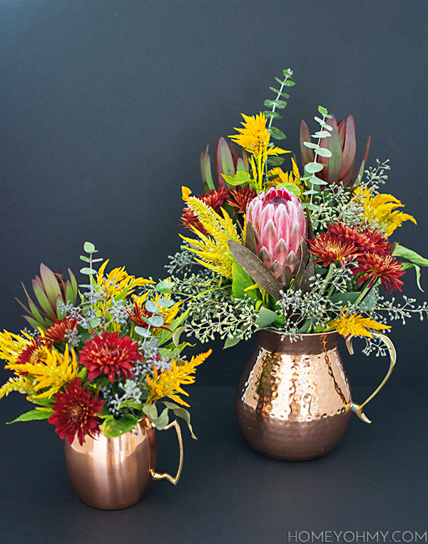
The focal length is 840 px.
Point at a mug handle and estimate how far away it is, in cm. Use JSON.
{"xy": [391, 364], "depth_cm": 99.7}
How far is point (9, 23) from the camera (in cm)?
114.7
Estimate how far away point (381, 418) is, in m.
1.133
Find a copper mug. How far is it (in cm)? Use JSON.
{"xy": [298, 395], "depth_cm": 97.1}
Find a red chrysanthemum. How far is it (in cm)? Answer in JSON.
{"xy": [76, 412], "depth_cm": 83.2}
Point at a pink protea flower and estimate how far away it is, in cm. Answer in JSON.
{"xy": [277, 229], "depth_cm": 91.9}
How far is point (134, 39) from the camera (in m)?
1.161
